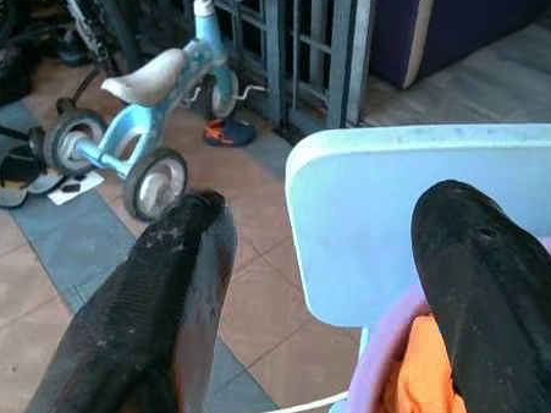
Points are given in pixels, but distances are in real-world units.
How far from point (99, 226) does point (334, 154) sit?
94.0 centimetres

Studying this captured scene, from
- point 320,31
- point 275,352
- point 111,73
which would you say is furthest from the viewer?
point 111,73

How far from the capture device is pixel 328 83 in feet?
4.099

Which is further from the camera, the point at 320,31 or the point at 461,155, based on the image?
the point at 320,31

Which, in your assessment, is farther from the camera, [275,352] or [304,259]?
[275,352]

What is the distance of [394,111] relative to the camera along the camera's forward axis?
4.568ft

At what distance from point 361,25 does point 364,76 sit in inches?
5.82

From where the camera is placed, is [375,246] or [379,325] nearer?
[379,325]

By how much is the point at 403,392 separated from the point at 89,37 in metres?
1.325

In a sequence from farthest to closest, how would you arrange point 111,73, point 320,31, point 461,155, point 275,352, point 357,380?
point 111,73, point 320,31, point 275,352, point 461,155, point 357,380

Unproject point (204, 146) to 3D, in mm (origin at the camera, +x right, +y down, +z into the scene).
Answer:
(-189, -164, 1331)

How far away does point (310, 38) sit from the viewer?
1.183 meters

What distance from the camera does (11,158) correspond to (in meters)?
1.275

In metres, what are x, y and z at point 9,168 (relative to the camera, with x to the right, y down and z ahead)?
(-0.664, -0.097, 1.252)

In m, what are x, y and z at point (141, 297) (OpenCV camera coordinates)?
(-0.017, 0.012, 0.065)

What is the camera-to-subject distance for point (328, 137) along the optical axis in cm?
34.5

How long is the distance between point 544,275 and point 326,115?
125.8 centimetres

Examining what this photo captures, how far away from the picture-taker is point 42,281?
1.065 m

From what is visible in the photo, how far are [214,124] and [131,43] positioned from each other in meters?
0.293

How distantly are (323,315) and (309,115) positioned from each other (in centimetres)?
94.3

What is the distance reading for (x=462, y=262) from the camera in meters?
0.078

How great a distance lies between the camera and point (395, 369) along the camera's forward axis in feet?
0.940

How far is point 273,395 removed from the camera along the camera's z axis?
0.897 metres
